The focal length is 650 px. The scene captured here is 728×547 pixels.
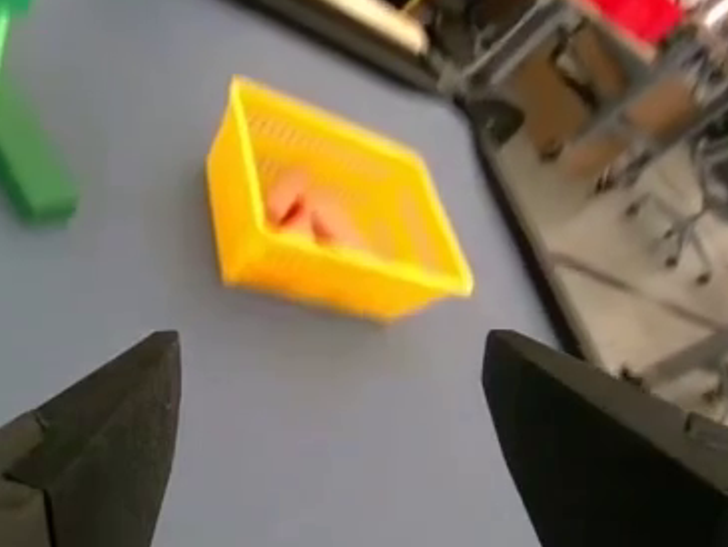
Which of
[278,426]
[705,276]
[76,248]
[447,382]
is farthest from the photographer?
[705,276]

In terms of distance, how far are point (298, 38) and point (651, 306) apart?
125.24 inches

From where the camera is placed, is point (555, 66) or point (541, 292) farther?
point (555, 66)

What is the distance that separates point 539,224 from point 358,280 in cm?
287.4

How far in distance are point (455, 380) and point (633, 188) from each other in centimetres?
416.6

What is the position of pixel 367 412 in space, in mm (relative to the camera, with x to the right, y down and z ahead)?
(1, 73, 352)

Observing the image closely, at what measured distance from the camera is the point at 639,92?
11.175 ft

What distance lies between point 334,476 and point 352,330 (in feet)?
0.309

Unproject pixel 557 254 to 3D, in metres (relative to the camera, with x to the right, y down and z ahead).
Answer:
(0.842, -0.088, 3.028)

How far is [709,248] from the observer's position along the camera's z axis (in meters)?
4.258

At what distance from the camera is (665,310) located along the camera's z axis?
11.439ft

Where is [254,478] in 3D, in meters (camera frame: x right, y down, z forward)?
(-0.048, 0.088, 0.279)

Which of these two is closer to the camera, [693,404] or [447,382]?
[447,382]

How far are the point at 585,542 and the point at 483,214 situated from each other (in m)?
0.525

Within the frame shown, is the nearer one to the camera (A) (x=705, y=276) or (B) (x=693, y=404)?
(B) (x=693, y=404)

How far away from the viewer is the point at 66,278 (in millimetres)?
269

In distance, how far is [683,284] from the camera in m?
3.934

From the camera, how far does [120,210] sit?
1.020ft

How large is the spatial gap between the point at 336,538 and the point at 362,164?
227mm

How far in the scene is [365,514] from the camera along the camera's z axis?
1.020 feet

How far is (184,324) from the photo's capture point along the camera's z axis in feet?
0.983

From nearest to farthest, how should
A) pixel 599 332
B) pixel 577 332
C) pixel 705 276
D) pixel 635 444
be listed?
1. pixel 635 444
2. pixel 577 332
3. pixel 599 332
4. pixel 705 276

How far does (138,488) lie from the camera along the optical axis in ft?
0.262
